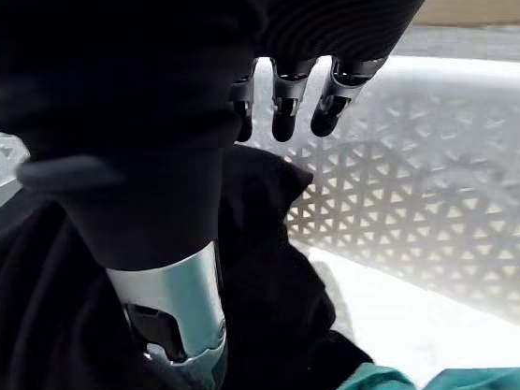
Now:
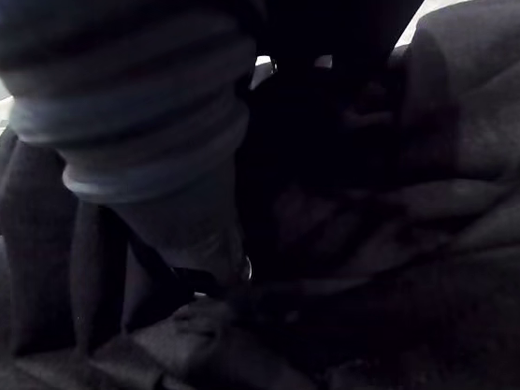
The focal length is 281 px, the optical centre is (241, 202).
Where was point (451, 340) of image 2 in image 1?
out of view
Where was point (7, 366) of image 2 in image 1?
out of view
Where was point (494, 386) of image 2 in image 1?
out of view
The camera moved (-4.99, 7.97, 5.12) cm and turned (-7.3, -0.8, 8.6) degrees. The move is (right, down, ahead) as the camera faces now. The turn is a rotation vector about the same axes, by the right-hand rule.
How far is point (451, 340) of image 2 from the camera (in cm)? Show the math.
Same point in image 1: out of view, so can't triangulate
Depth by eye: about 7.3 cm
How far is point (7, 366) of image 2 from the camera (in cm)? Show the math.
Same point in image 1: out of view, so can't triangulate
Depth by eye: about 7.8 cm
